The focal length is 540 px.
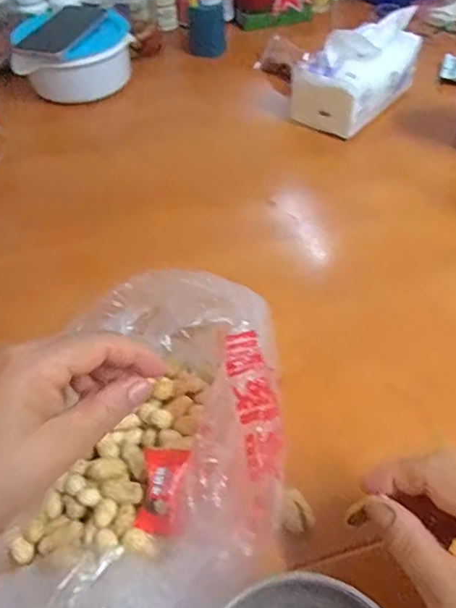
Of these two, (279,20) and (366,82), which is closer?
(366,82)

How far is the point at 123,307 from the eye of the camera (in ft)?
1.356

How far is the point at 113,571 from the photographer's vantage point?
12.17 inches

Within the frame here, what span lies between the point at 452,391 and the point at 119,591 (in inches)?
10.82

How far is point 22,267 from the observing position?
1.890ft

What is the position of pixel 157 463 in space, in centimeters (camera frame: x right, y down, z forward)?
(-4.6, 10.3, 35.3)

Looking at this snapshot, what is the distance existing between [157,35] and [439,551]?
0.865 metres

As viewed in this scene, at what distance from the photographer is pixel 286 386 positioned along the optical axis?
1.338 feet

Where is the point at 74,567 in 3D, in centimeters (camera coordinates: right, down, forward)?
(-8.7, 14.8, 31.2)

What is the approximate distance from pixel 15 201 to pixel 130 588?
467 mm

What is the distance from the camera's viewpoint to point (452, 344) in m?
0.444

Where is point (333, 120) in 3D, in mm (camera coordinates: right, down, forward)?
(130, -227, 648)

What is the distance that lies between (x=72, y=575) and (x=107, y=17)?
0.729 meters

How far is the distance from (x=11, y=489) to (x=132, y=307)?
18.3cm

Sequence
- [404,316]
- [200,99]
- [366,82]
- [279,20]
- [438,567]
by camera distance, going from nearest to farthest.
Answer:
[438,567] → [404,316] → [366,82] → [200,99] → [279,20]

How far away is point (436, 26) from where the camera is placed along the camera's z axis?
84.4cm

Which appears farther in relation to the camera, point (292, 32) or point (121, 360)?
point (292, 32)

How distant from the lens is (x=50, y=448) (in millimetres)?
263

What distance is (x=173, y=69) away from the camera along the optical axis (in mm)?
808

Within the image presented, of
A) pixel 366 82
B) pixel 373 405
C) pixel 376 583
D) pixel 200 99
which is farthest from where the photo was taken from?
pixel 200 99

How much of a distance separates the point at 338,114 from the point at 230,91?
7.50 inches

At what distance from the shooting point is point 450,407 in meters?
0.409
